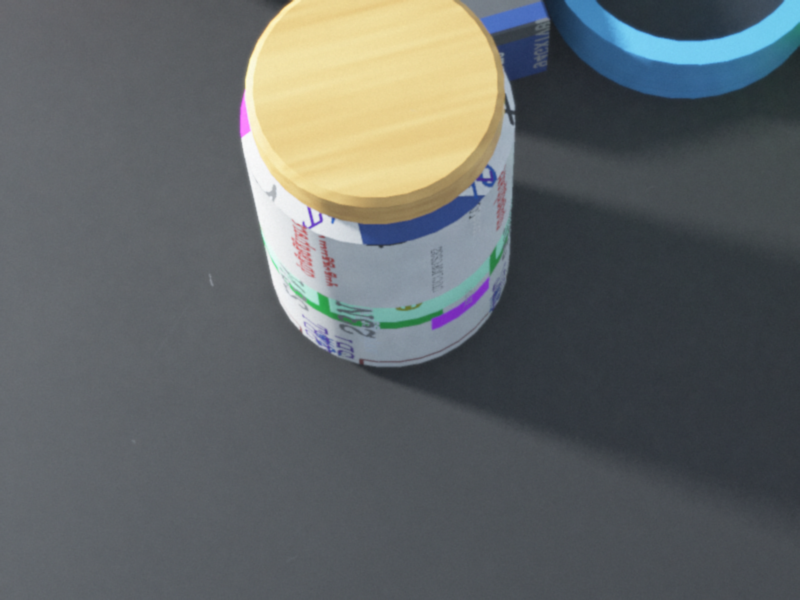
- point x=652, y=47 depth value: 70.0 centimeters
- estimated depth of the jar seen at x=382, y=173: 57.7 centimeters
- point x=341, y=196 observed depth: 57.6 centimeters
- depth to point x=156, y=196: 71.3 centimeters
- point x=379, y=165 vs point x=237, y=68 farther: point x=237, y=68
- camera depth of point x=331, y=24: 59.3 centimeters
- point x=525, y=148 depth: 71.5 centimeters
